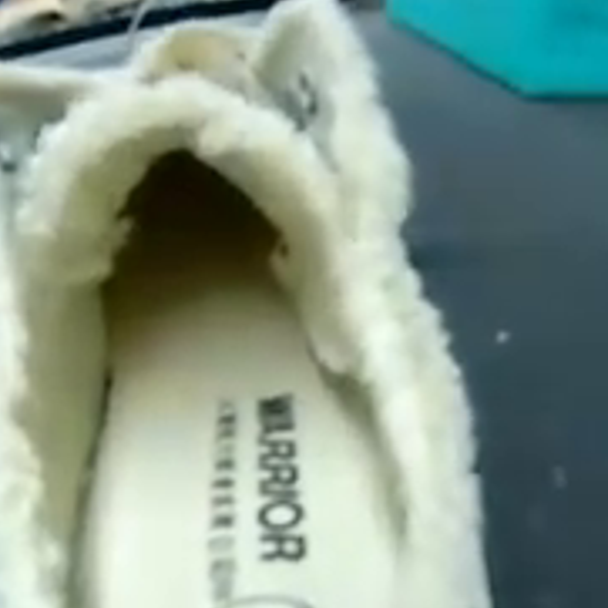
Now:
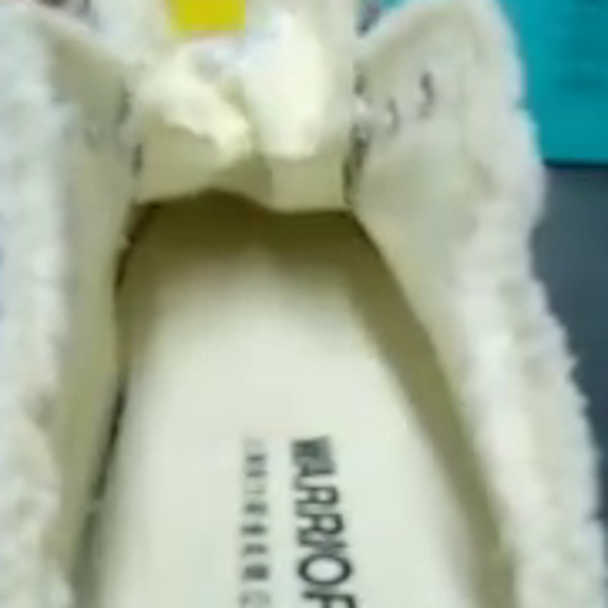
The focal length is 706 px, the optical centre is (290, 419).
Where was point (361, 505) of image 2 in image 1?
[312, 457]
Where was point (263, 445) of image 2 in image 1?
[235, 405]
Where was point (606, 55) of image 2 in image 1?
out of view
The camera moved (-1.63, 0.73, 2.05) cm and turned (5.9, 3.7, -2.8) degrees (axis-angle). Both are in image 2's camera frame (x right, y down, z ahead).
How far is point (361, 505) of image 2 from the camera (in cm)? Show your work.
Same point in image 1: (312, 457)
Lens distortion: small
Corrected for the turn = (312, 457) rotated by (-5.9, -3.7, 2.8) degrees = (263, 531)
Shift in x = 263 - 361 = -98 px
Pixels from centre = 263 - 290 = -27 px
Depth = (focal length × move right - pixels from centre × move ahead) / shift = (706 × (-1.63) - (-27) × 2.05) / (-98) = (-1150.78 - (-55.35)) / (-98) = -1095.43 / (-98) = 11.2 cm
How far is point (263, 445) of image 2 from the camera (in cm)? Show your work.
Same point in image 1: (235, 405)
Lens distortion: small
Corrected for the turn = (235, 405) rotated by (-5.9, -3.7, 2.8) degrees = (188, 474)
Shift in x = 188 - 263 = -75 px
Pixels from centre = 188 - 290 = -102 px
Depth = (focal length × move right - pixels from centre × move ahead) / shift = (706 × (-1.63) - (-102) × 2.05) / (-75) = (-1150.78 - (-209.1)) / (-75) = -941.68 / (-75) = 12.6 cm
